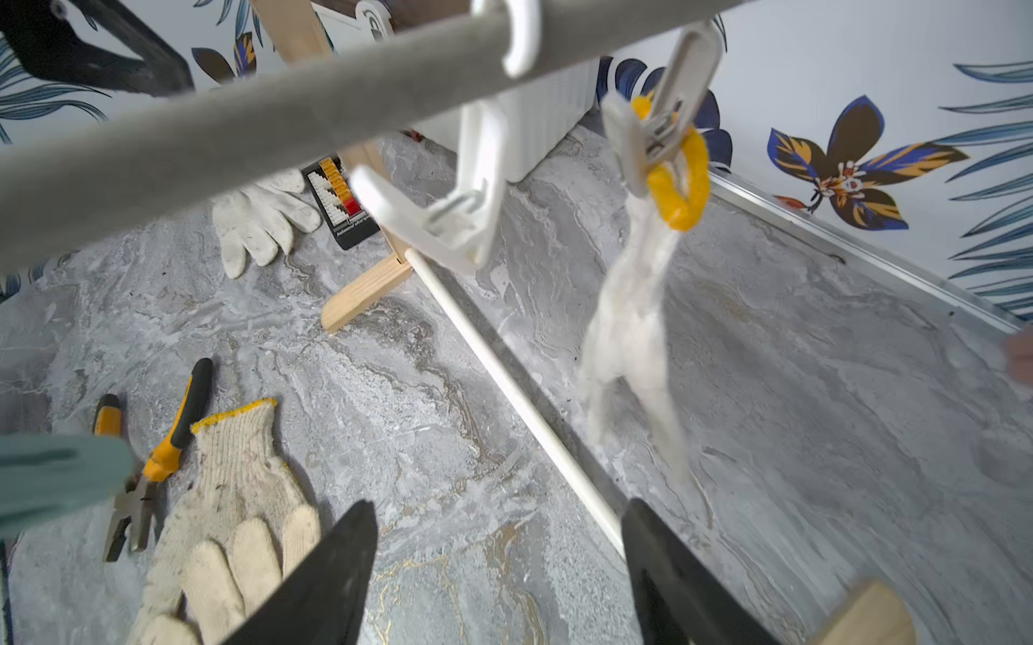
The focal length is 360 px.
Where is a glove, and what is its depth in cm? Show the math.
Pixel: (253, 211)
Edges: (219, 239), (305, 203)
Span in the image = √((305 - 219)² + (239 - 203)²) = 93 px
True span ≈ 11.5 cm
Distance = focal length × true span / span in the image = 360 × 11.5 / 93 = 44.5 cm
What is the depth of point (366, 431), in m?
0.323
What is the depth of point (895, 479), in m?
0.255
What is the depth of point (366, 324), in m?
0.374
